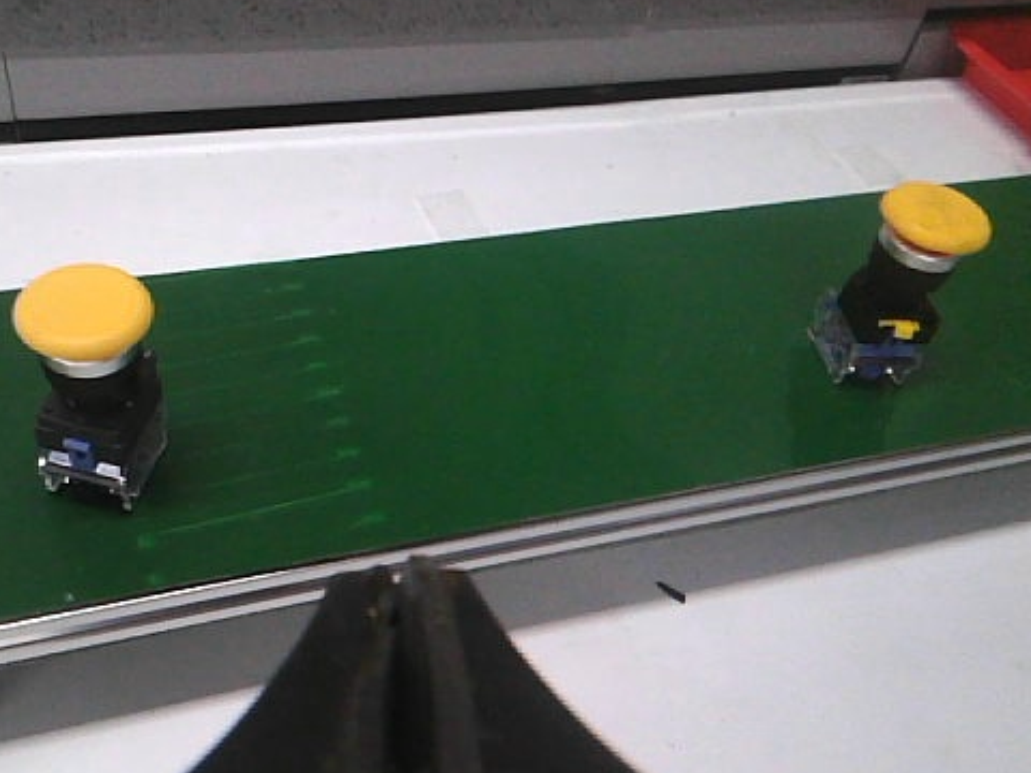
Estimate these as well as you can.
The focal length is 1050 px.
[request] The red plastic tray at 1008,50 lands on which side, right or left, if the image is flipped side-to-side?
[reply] Left.
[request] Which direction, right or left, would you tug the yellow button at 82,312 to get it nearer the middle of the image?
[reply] Right.
